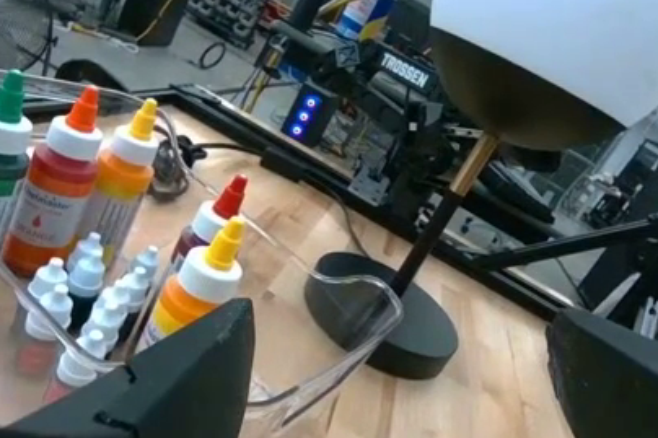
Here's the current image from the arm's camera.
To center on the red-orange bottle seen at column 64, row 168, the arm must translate left.
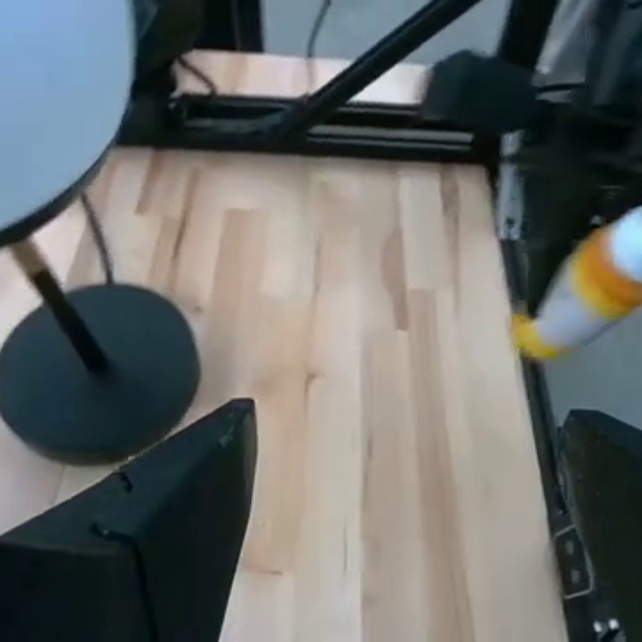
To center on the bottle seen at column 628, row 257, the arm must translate right.
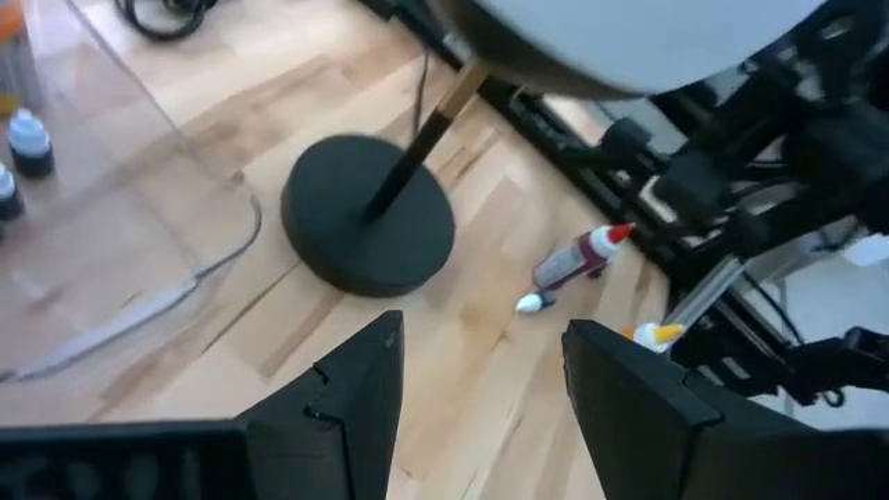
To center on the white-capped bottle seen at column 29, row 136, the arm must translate left.
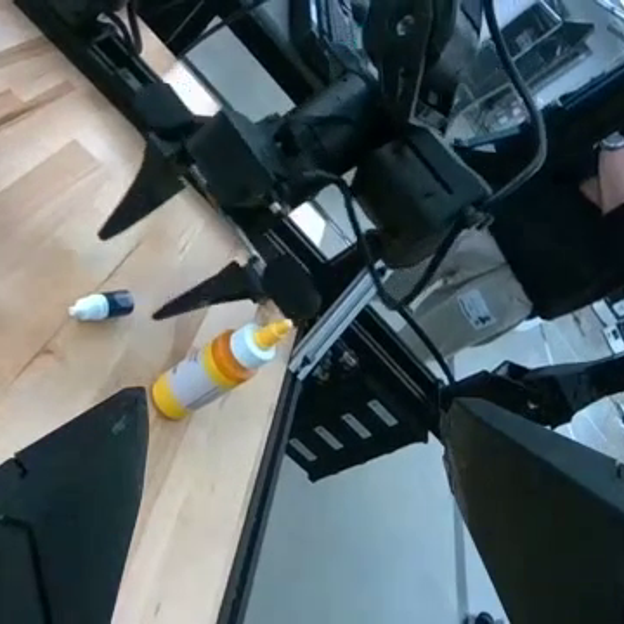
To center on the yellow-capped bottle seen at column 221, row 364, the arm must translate left.
